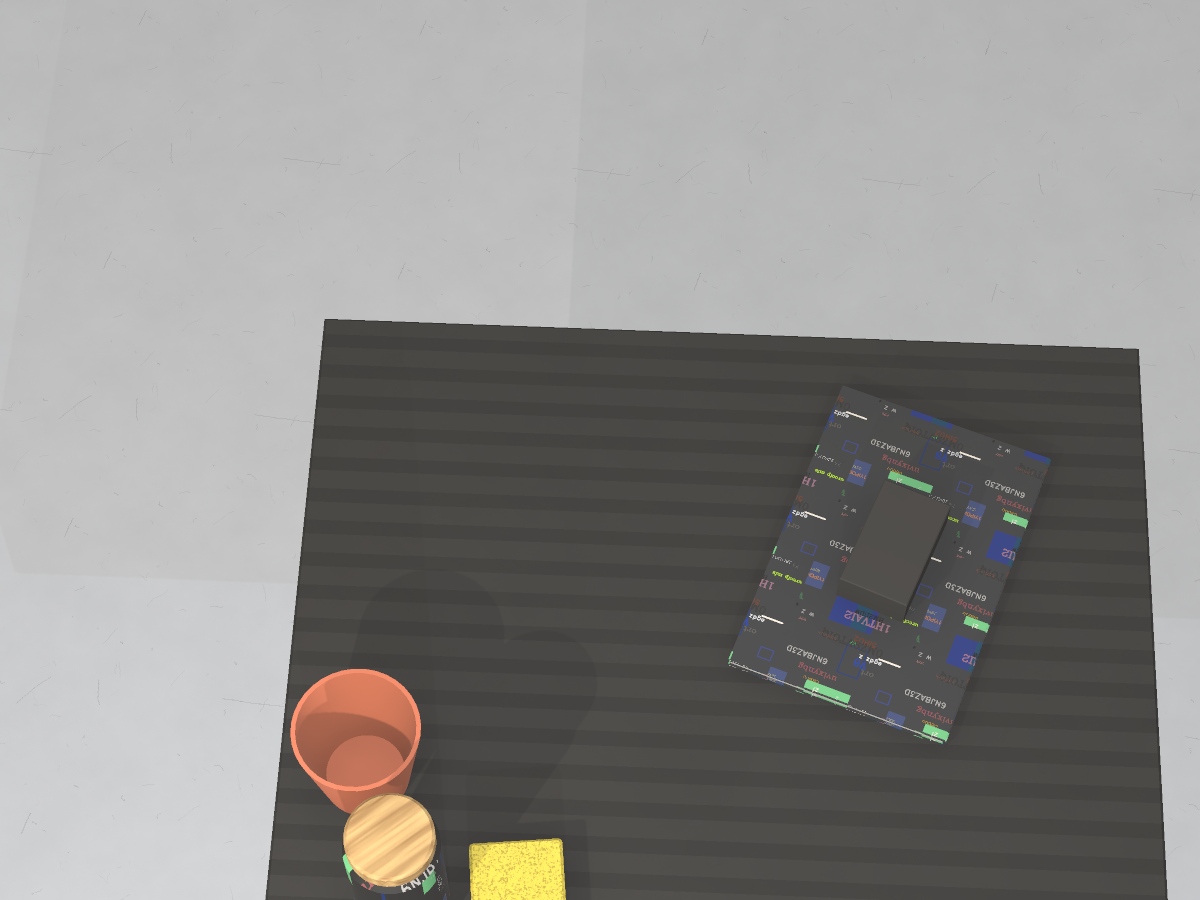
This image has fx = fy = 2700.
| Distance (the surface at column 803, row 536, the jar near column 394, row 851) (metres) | 0.40 |
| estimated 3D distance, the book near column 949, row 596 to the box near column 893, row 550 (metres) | 0.05 |
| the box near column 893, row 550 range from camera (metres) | 1.84 |
